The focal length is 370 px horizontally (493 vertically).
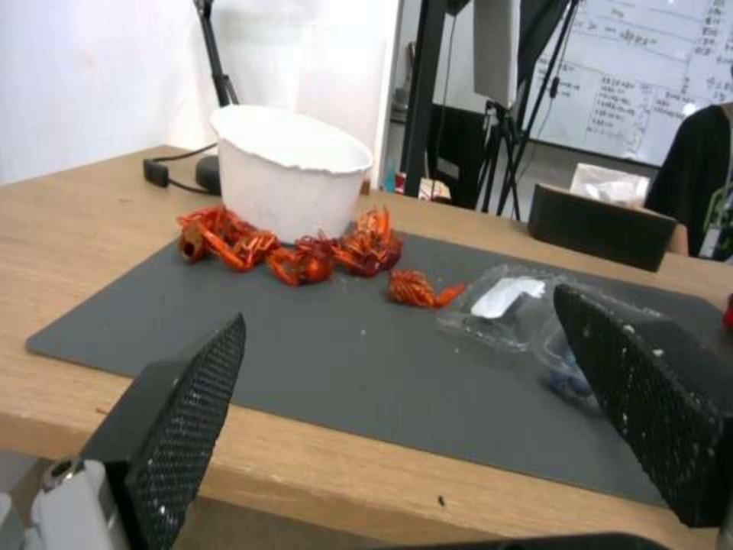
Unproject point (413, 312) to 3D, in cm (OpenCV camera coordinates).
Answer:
(5.3, 2.6, 41.1)

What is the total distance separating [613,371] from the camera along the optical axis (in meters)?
0.094

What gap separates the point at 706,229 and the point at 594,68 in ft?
3.424

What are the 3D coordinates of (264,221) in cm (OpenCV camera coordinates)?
(-12.6, -5.5, 47.0)

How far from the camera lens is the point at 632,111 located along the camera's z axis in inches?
92.48

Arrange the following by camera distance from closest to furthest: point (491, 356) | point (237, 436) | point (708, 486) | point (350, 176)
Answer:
point (708, 486) → point (237, 436) → point (491, 356) → point (350, 176)

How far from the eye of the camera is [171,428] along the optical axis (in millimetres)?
78

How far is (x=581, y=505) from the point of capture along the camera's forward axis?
0.243m

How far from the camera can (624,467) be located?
275 mm

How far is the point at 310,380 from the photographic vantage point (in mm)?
296

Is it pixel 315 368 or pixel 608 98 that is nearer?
pixel 315 368

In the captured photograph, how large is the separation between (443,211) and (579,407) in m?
0.498

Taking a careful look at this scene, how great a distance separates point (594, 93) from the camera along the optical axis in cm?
232.9

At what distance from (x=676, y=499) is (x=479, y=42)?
5.292ft

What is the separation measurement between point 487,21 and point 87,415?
146.9 cm

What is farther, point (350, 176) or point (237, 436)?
point (350, 176)

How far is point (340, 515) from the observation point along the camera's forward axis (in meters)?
0.225

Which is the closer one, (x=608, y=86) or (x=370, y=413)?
(x=370, y=413)

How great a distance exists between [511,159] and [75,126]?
1.840 metres

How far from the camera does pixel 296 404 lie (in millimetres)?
274

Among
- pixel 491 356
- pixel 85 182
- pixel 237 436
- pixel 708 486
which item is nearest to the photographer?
pixel 708 486

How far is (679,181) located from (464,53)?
142.5 centimetres

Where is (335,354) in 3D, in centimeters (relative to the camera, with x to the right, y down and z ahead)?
(-2.6, 4.8, 32.8)
